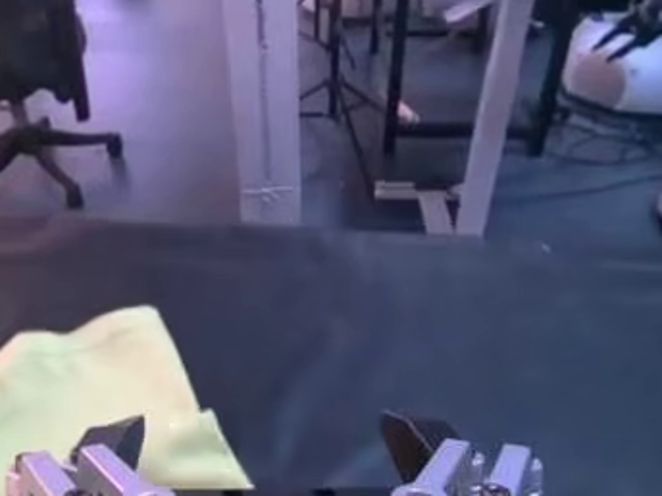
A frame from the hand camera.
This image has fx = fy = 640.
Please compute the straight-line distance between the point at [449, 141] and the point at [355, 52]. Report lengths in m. 1.015 m
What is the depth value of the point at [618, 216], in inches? 78.5 in
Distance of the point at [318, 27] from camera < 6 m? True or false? true
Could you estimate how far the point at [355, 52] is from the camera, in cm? 312.3 cm
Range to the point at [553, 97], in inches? 85.3 in
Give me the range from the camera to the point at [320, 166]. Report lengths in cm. 215.5 cm
